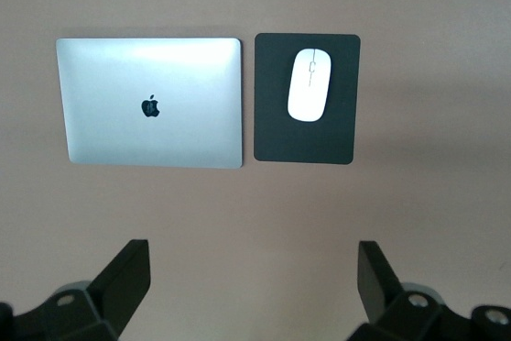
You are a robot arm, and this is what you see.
Q1. Would shifting the mouse at <312, 65> a little to the right in the picture bring it closer to the silver laptop at <149, 102> there?
[A] no
[B] yes
A1. A

Q2. If the silver laptop at <149, 102> were laid flat and centered on top of the mouse at <312, 65>, would it overhang the edges?
[A] no
[B] yes
A2. B

Q3. Which side of the silver laptop at <149, 102> needs a block so the mouse at <312, 65> can't slide sideways into it, right or left, from the camera's view?
[A] left
[B] right
A3. B

Q4. If someone assumed the silver laptop at <149, 102> was exactly as large as the mouse at <312, 65>, would they overestimate or underestimate the size of the silver laptop at <149, 102>?
[A] overestimate
[B] underestimate
A4. B

